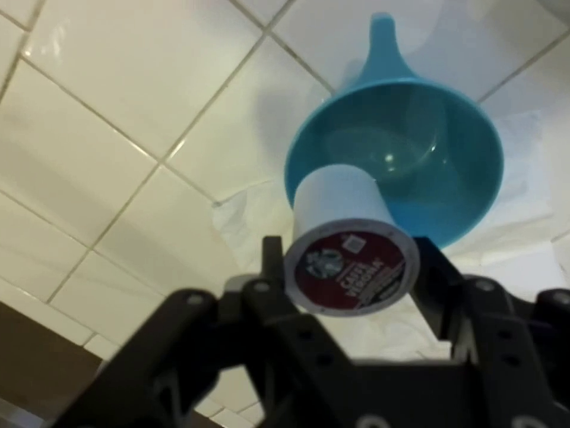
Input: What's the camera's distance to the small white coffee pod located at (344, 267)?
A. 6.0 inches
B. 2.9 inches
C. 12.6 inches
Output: A. 6.0 inches
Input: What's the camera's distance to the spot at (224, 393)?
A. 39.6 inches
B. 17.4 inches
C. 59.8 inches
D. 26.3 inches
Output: B. 17.4 inches
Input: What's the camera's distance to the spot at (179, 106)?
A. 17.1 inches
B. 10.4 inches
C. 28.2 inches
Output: B. 10.4 inches
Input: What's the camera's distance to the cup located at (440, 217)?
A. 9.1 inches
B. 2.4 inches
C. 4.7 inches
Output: A. 9.1 inches
